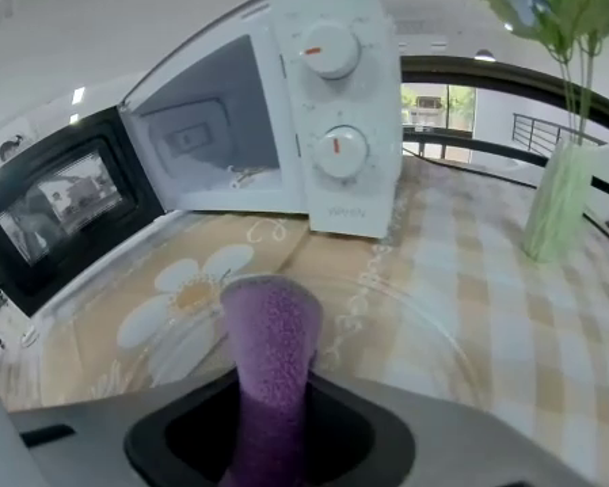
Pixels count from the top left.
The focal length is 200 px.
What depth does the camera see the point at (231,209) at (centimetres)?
about 31.2 centimetres
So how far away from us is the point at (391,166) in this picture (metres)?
about 0.158 metres
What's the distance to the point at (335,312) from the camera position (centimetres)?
about 15.1 centimetres
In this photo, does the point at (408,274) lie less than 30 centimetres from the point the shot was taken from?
yes
